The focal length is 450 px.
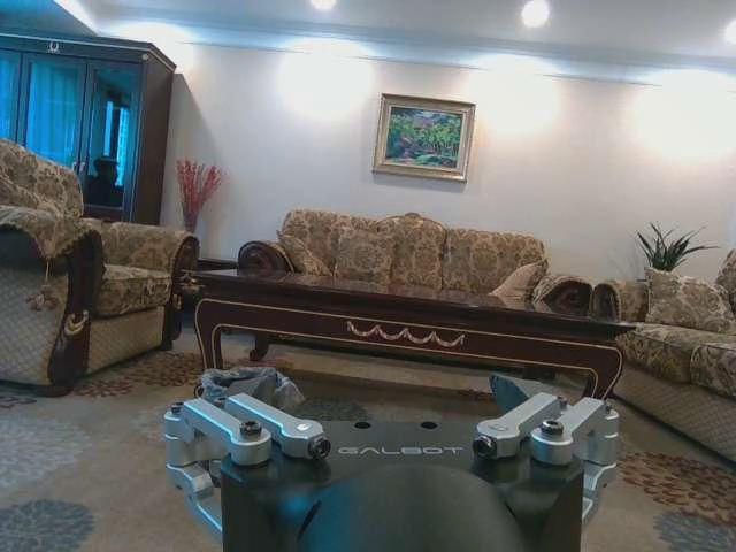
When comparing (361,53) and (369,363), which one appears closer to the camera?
(369,363)

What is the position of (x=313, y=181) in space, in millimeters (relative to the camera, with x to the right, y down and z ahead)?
(-415, -831, 3831)

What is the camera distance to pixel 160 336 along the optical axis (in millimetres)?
2383

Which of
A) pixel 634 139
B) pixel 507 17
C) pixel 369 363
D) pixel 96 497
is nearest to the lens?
pixel 96 497

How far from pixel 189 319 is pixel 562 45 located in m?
3.637

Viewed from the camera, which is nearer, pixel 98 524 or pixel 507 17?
pixel 98 524

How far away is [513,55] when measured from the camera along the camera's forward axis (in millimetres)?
3694

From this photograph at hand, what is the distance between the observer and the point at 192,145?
3.872 meters

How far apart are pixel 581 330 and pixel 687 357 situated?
0.578m

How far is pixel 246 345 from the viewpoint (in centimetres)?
282.1

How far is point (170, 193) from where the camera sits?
390.0cm

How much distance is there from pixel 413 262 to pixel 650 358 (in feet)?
5.758

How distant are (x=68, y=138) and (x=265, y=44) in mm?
1770

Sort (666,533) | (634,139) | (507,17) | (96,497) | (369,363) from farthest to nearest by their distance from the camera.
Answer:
(634,139) > (507,17) > (369,363) > (666,533) > (96,497)

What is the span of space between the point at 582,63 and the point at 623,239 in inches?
58.66

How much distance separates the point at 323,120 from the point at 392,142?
61.3 cm

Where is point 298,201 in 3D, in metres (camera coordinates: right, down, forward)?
(-0.544, -0.657, 3.844)

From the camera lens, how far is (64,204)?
236.6 centimetres

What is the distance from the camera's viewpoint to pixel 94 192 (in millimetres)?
3587

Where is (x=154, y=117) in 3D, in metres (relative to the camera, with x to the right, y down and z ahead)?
(-1.691, -1.314, 3.650)

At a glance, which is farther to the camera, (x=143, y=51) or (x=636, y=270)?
(x=636, y=270)

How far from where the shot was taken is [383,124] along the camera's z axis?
377.2 centimetres

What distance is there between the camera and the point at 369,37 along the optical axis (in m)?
3.736
